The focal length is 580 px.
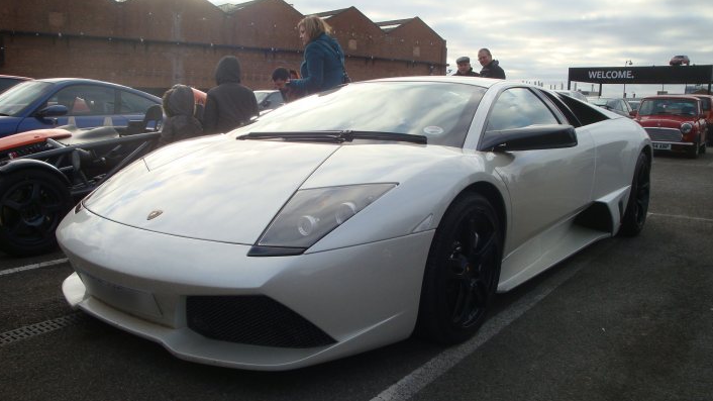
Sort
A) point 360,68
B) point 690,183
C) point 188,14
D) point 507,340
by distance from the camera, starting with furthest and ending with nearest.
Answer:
1. point 360,68
2. point 188,14
3. point 690,183
4. point 507,340

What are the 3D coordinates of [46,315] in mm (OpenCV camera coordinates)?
(-1466, 545, 2764)

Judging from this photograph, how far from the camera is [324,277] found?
6.33 ft

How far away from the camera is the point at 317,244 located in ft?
6.40

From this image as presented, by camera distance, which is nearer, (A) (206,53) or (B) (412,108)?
(B) (412,108)

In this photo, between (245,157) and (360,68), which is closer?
(245,157)

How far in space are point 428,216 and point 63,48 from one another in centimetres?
3121

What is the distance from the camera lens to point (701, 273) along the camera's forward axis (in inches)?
146

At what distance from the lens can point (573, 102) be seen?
4148 millimetres

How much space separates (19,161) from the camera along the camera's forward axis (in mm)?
3846

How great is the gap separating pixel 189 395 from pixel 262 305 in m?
0.45

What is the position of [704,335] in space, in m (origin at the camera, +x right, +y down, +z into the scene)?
(1.63, 0.63, 2.73)

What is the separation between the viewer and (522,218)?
2.97 m

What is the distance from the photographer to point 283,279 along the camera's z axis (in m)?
1.87

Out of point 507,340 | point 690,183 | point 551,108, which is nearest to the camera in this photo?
point 507,340

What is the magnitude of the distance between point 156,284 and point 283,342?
1.53ft

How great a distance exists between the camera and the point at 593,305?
10.2 ft

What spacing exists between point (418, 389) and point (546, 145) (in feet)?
4.57

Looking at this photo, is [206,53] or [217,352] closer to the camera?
[217,352]

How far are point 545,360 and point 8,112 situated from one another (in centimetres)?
615

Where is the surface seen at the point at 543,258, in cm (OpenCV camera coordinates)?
(106, 33, 331)

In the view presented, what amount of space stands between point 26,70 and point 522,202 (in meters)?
30.0

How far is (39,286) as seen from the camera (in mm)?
3227
